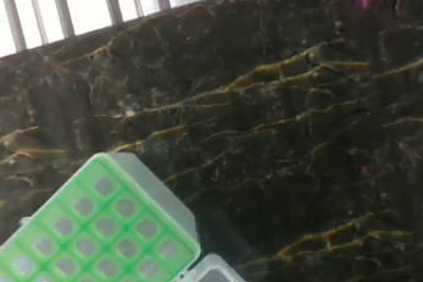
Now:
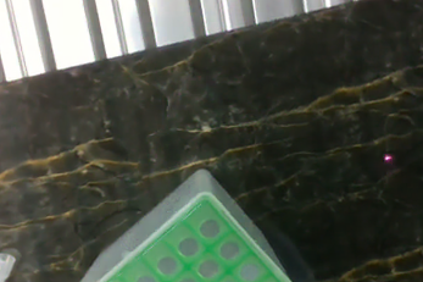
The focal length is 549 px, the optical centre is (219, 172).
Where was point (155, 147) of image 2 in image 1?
[80, 133]
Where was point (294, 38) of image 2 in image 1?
[209, 20]
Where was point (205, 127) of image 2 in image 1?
[129, 111]
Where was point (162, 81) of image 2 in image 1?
[83, 68]
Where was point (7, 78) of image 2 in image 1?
out of view
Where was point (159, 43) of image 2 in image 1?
[77, 32]
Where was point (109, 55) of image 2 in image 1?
[29, 46]
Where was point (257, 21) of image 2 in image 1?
[172, 5]
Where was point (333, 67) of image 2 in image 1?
[250, 46]
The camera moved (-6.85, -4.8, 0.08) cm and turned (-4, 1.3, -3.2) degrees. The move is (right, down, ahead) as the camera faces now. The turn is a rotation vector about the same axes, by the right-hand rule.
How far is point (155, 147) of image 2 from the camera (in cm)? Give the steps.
Same point in image 1: (80, 133)
Lens distortion: small
Without the rotation = (80, 133) rotated by (4, -1.3, 3.2) degrees = (69, 86)
Parallax in x = 69 - 155 = -86 px
Pixels from centre = 69 - 219 = -150 px
Depth = (focal length * move right - pixels from centre * move ahead) / parallax = (549 * (-6.85) - (-150) * 0.08) / (-86) = (-3760.65 - (-12)) / (-86) = -3748.65 / (-86) = 43.6 cm
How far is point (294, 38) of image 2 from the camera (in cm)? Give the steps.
Same point in image 1: (209, 20)
Lens distortion: small
Without the rotation = (209, 20) rotated by (4, -1.3, 3.2) degrees = (206, -23)
Parallax in x = 206 - 294 = -88 px
Pixels from centre = 206 - 219 = -13 px
Depth = (focal length * move right - pixels from centre * move ahead) / parallax = (549 * (-6.85) - (-13) * 0.08) / (-88) = (-3760.65 - (-1.04)) / (-88) = -3759.61 / (-88) = 42.7 cm
